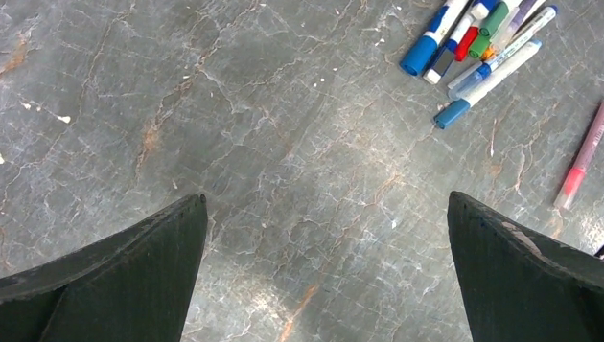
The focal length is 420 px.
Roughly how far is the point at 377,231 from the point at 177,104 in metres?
0.183

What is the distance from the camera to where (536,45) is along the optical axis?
1.147ft

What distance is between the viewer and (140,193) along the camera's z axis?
305 millimetres

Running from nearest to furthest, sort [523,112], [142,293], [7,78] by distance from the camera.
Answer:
[142,293] < [7,78] < [523,112]

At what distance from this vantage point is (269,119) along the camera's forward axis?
31.8cm

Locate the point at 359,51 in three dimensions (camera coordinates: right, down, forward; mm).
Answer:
(46, -97, 327)

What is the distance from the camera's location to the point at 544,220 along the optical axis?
14.52 inches

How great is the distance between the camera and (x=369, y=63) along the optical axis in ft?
1.080

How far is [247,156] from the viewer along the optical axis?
1.038 feet

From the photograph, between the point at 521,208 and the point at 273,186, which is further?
the point at 521,208

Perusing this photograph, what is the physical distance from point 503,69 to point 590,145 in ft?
0.368

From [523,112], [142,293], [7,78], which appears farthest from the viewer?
[523,112]

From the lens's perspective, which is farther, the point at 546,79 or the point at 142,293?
the point at 546,79

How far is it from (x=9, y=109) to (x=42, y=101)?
21 millimetres

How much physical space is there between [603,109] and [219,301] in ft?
1.248

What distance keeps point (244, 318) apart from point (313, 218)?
0.091 meters

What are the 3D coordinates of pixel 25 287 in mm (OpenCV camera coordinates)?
(-47, 20, 75)

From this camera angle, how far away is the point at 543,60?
14.13 inches

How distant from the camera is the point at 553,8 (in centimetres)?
35.2

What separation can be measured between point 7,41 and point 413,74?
29.2 centimetres

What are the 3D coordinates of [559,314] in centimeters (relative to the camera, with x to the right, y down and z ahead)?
(4.7, 2.7, 7.4)

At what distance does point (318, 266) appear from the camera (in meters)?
0.332
